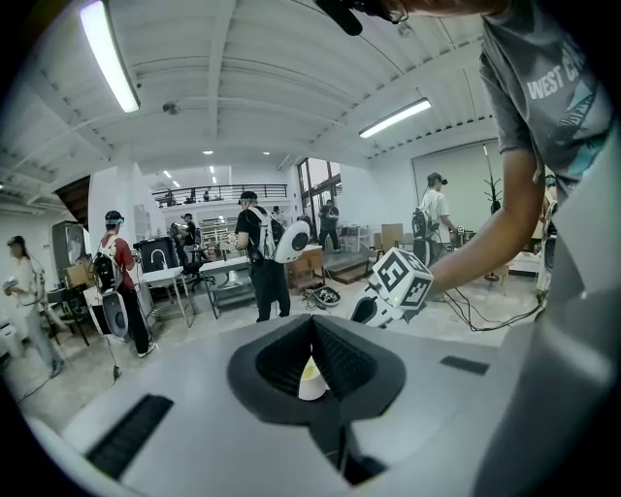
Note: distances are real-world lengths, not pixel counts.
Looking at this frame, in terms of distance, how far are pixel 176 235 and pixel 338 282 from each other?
10.476 ft

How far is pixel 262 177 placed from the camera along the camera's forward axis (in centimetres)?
635.2

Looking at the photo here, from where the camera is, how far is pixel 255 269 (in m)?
1.420

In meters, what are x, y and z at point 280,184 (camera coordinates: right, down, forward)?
(-1.458, -2.991, 6.661)

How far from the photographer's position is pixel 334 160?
120.12 inches

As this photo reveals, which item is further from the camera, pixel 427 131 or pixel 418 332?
pixel 427 131

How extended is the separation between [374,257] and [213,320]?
2790mm

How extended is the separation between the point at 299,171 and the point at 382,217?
170.33 inches

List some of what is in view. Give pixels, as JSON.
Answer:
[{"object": "cup", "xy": [309, 381]}]

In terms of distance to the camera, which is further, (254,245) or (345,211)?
(345,211)

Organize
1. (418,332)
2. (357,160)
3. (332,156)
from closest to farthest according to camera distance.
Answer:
(418,332) < (332,156) < (357,160)

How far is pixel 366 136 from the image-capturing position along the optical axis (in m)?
1.963

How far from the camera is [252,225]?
133.3cm

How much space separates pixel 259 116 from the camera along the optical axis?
1.684 m

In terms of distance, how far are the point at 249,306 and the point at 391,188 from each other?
162.84 inches

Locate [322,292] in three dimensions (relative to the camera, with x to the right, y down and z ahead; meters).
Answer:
(0.176, 0.708, 2.203)

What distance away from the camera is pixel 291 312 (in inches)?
78.22

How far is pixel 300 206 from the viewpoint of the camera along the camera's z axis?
21.154 feet
